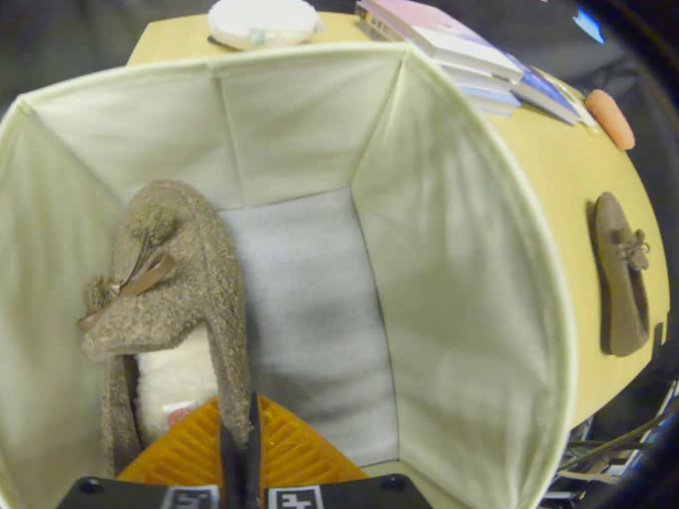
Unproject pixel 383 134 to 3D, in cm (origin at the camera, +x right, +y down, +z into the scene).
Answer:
(3.1, -8.2, 18.4)

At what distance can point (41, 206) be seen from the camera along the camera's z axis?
3.69 inches

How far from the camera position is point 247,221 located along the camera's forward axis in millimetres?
248

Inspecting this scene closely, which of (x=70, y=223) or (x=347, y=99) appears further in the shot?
(x=347, y=99)

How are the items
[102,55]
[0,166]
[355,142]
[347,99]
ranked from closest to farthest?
[0,166] → [347,99] → [355,142] → [102,55]

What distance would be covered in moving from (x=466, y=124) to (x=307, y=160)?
4.59 inches

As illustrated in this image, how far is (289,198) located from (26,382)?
228mm

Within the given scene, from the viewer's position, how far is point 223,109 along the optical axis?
0.136 metres

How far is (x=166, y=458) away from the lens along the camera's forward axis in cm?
7.1

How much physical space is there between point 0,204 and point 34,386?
0.082 meters

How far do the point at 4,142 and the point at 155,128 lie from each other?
7.6 centimetres

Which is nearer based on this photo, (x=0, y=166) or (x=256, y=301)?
(x=0, y=166)

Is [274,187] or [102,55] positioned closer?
[274,187]

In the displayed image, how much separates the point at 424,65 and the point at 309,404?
239 millimetres

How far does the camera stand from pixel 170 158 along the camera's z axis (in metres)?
0.158

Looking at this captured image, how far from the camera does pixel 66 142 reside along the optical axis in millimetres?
110

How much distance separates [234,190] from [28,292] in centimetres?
16.0

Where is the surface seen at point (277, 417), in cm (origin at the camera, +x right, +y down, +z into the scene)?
(-2.1, 7.3, 11.1)

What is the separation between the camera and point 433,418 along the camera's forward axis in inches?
6.51

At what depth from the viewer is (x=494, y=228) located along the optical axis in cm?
11.9

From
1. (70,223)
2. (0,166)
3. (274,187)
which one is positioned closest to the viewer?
(0,166)

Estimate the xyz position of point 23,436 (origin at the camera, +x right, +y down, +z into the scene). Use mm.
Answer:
(-101, 72, 52)

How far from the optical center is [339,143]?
0.196 metres
